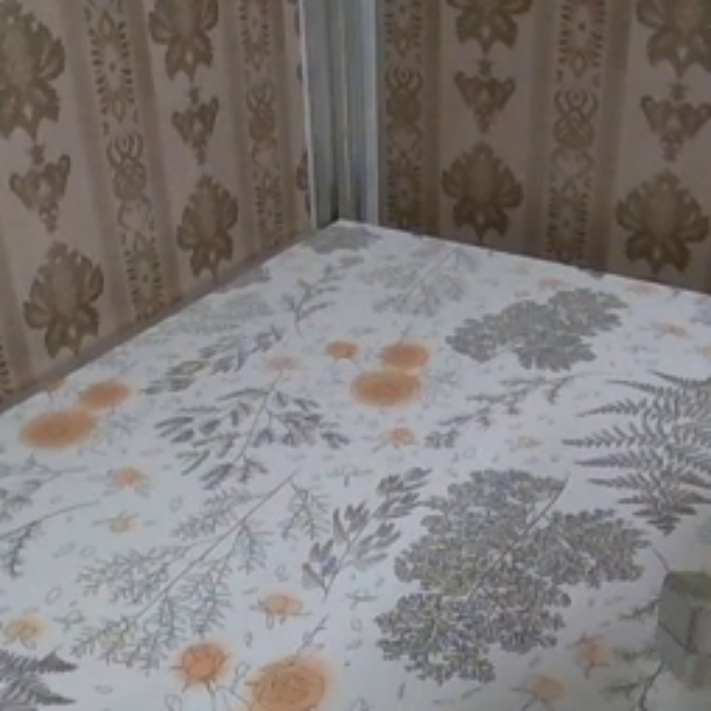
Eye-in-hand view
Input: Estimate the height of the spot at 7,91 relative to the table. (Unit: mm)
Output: It's 150 millimetres up.
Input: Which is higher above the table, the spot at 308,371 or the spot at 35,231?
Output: The spot at 35,231 is higher.
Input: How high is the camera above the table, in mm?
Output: The camera is at 299 millimetres.
